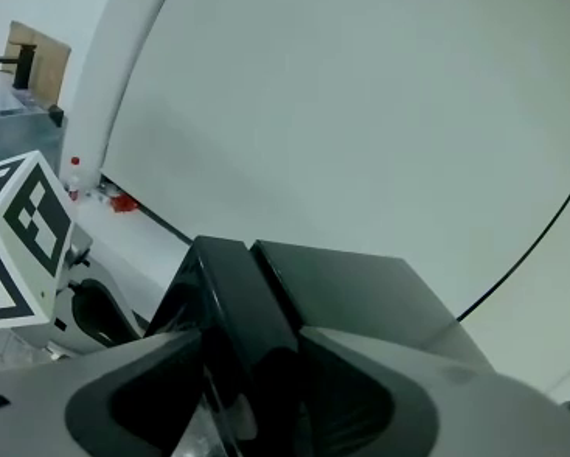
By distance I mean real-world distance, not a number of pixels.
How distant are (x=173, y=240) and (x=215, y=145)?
53.0cm

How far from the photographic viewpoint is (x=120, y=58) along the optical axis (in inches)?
23.51

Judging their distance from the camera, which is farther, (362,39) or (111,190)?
(111,190)

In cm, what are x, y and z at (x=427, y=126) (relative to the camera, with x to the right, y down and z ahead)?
(46.2, -31.4, 66.9)

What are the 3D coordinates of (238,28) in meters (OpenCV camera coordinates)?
(-0.130, -0.641, 0.602)

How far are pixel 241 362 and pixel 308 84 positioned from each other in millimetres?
765

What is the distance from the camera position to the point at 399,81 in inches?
24.60

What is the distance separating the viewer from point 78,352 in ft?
0.40

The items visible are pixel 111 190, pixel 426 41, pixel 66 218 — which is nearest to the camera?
pixel 66 218

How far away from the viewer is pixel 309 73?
647mm

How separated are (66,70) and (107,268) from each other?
81.2 cm

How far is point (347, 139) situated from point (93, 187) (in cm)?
111.1

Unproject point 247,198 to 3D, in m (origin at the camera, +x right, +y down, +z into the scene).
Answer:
(-0.134, -0.110, 0.838)

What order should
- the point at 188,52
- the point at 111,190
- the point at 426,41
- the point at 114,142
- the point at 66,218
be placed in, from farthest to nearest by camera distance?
1. the point at 111,190
2. the point at 114,142
3. the point at 188,52
4. the point at 426,41
5. the point at 66,218

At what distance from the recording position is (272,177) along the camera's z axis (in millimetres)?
796

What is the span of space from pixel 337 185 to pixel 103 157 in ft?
3.27

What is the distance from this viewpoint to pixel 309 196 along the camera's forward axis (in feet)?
2.65

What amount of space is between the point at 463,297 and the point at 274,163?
978 mm

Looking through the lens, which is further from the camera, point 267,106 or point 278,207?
point 278,207

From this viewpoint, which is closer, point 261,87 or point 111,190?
point 261,87

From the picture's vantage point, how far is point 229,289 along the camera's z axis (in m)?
0.10

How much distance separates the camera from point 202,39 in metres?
0.62

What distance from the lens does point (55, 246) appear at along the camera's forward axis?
0.11 metres
